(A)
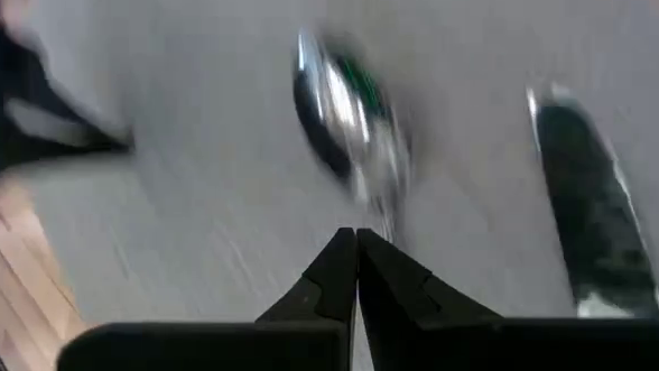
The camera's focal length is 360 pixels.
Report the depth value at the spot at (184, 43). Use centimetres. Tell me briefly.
Close to 17.9 cm.
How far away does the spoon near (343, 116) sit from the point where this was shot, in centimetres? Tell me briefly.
It's roughly 13.8 cm from the lens.
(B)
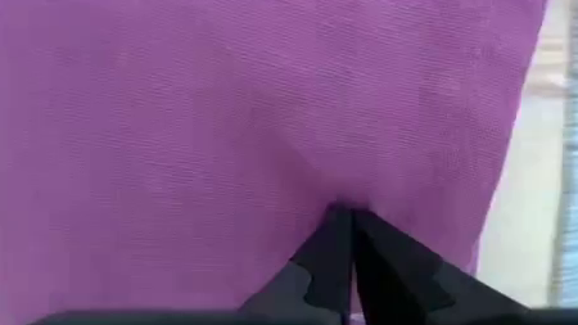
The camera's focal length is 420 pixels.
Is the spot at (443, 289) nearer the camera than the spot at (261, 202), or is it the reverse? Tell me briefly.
It's the spot at (443, 289).
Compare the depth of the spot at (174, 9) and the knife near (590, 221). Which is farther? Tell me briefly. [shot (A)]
The more distant is the spot at (174, 9).
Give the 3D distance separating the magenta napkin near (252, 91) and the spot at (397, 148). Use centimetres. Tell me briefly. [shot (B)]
Looks like 3.8 cm.
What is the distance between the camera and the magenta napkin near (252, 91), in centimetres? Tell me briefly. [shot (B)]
It's about 9.7 cm away.
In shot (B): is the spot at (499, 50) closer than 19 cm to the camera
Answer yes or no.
yes
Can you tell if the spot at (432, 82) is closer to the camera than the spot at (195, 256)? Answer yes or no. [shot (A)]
yes
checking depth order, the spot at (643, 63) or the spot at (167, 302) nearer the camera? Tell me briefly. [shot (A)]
The spot at (643, 63) is the nearer one.
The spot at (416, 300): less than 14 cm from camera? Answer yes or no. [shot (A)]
yes
